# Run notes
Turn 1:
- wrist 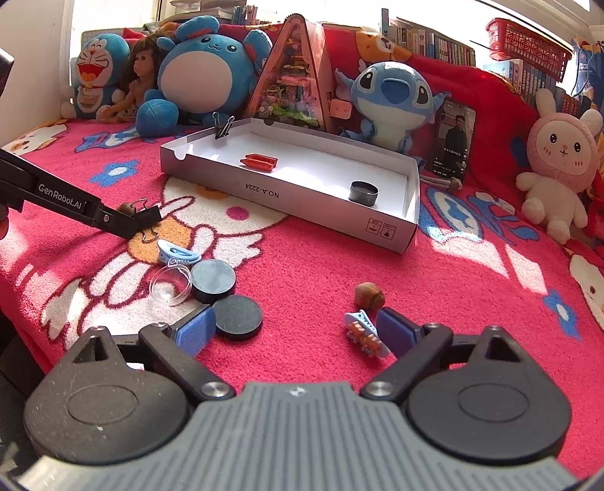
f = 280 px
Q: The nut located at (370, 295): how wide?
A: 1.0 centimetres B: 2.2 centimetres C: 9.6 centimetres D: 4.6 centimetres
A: B
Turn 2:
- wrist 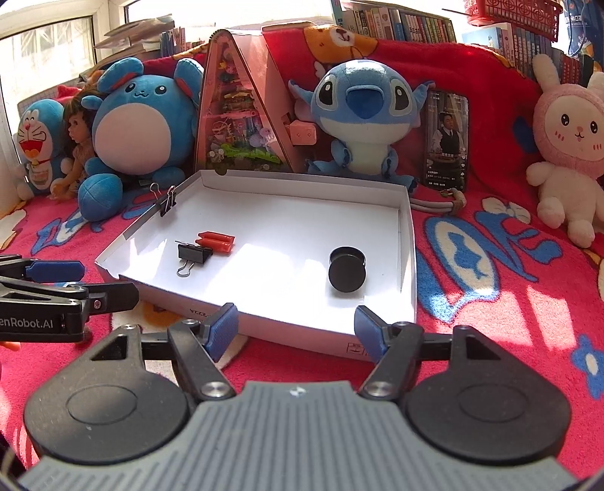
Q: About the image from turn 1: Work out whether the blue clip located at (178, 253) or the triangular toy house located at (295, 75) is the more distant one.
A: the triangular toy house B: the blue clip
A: A
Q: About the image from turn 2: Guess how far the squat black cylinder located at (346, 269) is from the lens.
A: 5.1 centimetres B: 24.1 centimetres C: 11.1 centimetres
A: B
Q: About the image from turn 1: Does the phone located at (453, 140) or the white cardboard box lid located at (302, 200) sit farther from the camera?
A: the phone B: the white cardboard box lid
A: A
